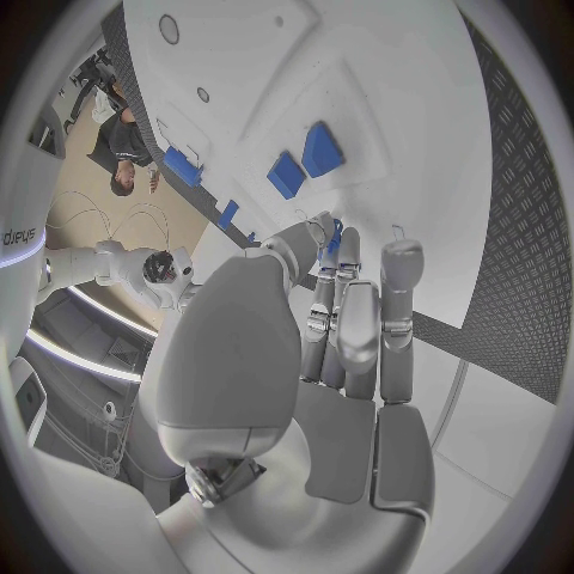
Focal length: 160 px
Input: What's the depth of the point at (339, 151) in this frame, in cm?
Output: 7.4 cm
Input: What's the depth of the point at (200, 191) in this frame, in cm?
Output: 33.7 cm
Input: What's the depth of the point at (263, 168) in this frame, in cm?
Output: 12.7 cm
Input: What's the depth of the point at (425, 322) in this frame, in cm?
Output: 18.2 cm
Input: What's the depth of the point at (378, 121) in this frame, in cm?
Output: 5.3 cm
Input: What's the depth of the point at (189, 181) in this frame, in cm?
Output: 19.8 cm
